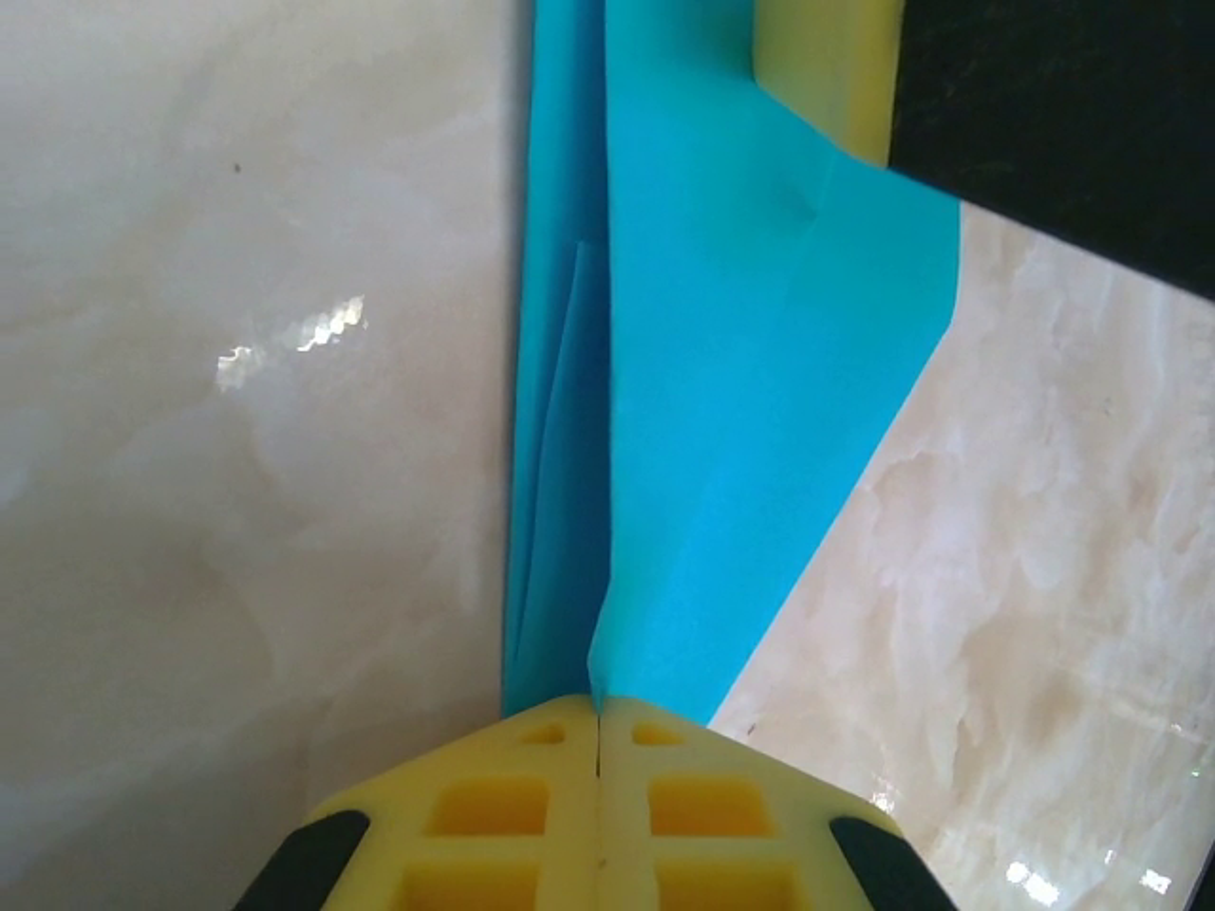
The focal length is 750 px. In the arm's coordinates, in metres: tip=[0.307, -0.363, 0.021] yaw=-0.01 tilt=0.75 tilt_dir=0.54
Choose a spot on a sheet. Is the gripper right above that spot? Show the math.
Sheet: pixel (741, 380)
Spot straight below the gripper: (580, 722)
Gap right in the image ≈ 0.024 m
Gap up in the image ≈ 0.045 m
Image right, in the arm's axes = (cos(yaw), sin(yaw)) = (cos(-0.01), sin(-0.01)) = (1.000, -0.010)
Image up, in the arm's axes = (-sin(yaw), cos(yaw)) = (0.010, 1.000)
Move = gap right × image right + gap up × image up = 0.024 × (1.000, -0.010) + 0.045 × (0.010, 1.000) = (0.024, 0.045) m
New position = tip + move = (0.307, -0.363) + (0.024, 0.045) = (0.331, -0.318) m
Distance to move = √(0.024² + 0.045²) = 0.051 m
Lined up (within 0.02 m)? 0.051 ≥ 0.02, so no
